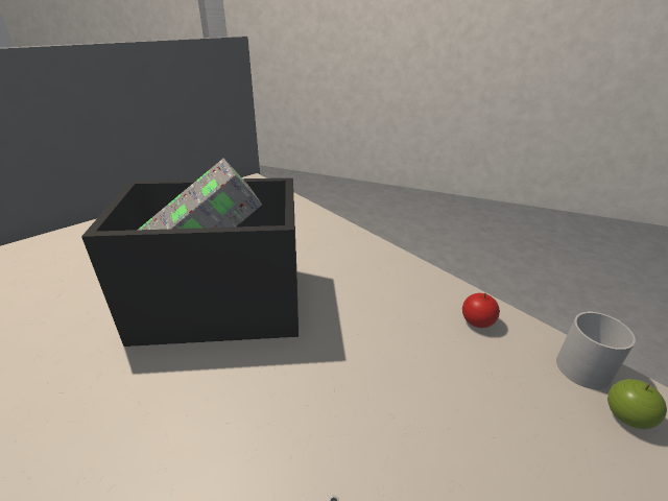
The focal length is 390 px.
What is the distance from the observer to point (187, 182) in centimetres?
72.5

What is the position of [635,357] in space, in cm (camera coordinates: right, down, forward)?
(132.2, 47.0, 172.8)

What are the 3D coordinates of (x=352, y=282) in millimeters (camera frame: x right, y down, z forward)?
(39, 68, 840)

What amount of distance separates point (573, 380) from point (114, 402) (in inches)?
27.95

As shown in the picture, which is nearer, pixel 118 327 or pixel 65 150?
pixel 118 327

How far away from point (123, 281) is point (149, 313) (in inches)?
2.81

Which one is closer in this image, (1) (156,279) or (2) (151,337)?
(1) (156,279)

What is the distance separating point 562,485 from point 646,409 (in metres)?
0.161

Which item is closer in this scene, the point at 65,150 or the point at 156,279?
the point at 156,279

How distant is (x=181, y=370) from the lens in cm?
63.6

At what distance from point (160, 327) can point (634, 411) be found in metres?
0.717

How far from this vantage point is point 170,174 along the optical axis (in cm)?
114.5

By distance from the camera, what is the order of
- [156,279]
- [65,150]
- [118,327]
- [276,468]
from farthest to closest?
1. [65,150]
2. [118,327]
3. [156,279]
4. [276,468]

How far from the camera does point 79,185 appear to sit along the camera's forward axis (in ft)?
3.271

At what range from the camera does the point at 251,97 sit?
3.991 feet

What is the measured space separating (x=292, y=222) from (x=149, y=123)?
0.686m

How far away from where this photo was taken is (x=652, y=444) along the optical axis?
0.543 meters

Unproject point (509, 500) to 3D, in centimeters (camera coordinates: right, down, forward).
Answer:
(21.4, 30.4, 47.9)

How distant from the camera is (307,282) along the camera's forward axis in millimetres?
837

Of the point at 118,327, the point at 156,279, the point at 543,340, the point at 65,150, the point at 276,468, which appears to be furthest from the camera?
the point at 65,150

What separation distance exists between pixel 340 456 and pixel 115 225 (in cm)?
48.9

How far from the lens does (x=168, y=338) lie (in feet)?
2.219

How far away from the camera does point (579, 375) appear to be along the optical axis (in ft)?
2.024
